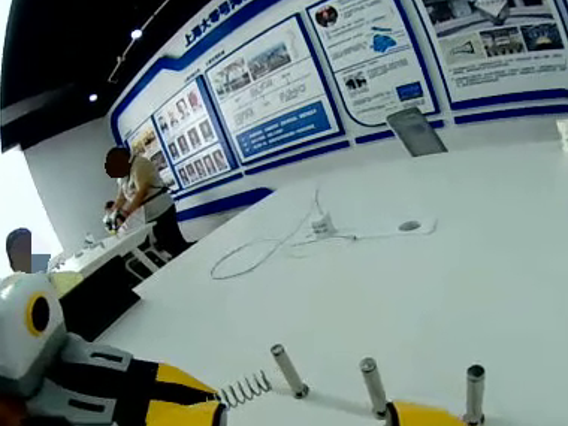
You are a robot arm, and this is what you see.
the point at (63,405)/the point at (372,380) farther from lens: The point at (372,380)
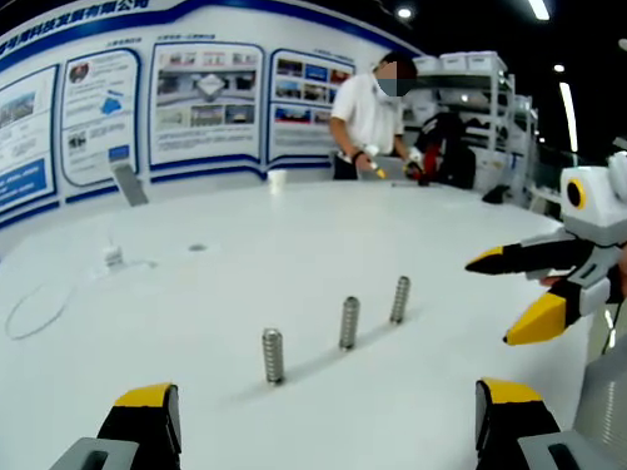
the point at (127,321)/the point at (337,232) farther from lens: The point at (337,232)
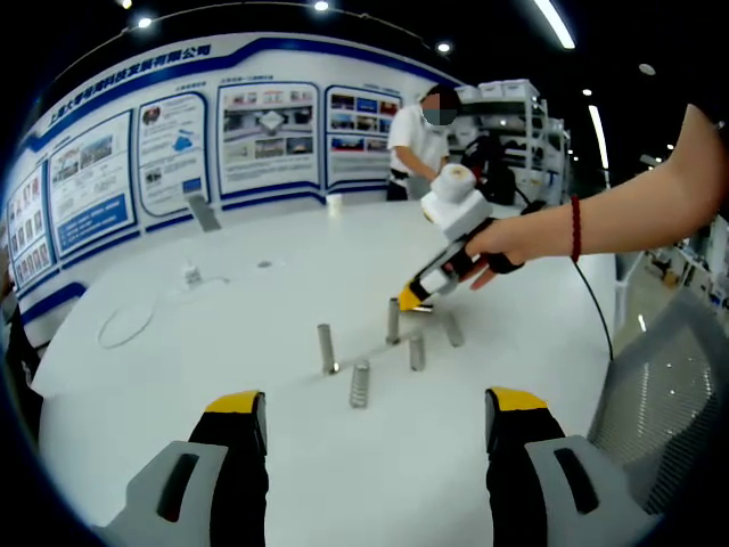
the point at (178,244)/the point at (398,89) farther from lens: The point at (398,89)
